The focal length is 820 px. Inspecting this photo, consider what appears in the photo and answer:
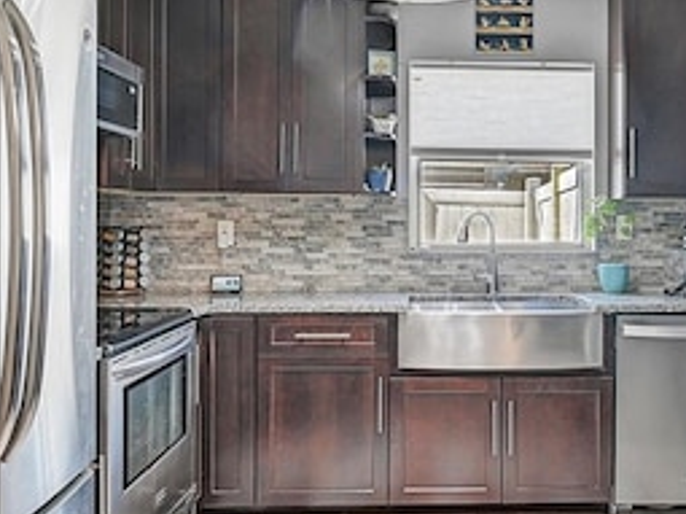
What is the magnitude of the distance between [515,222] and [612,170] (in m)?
0.56

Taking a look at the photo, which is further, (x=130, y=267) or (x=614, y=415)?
(x=130, y=267)

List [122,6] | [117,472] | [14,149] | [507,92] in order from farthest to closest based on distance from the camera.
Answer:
[507,92] → [122,6] → [117,472] → [14,149]

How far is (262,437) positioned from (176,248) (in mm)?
1164

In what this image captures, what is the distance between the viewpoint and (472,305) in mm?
3657

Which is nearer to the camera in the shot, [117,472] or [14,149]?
[14,149]

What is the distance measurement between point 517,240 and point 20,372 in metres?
3.10

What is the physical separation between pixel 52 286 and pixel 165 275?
2.78 m

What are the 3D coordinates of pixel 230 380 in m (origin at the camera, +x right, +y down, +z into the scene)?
(-0.46, 0.52, 3.60)

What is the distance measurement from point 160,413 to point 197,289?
139 cm

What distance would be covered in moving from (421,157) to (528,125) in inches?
22.6

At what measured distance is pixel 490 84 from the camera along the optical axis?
4049mm

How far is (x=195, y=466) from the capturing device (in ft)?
11.2

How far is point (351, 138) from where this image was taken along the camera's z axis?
3.93 meters

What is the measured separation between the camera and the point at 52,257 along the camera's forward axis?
5.03ft

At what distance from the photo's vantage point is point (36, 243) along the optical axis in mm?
1389

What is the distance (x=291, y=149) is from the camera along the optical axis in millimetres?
3947

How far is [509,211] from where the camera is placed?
4109 millimetres

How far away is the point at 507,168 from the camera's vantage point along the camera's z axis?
4096 mm

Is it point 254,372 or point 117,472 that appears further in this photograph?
point 254,372

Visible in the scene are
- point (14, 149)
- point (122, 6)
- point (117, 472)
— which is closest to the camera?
point (14, 149)

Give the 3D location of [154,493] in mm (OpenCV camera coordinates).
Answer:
(-598, 772, 2849)

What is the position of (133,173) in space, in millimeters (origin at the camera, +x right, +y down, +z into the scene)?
(-867, -362, 3619)
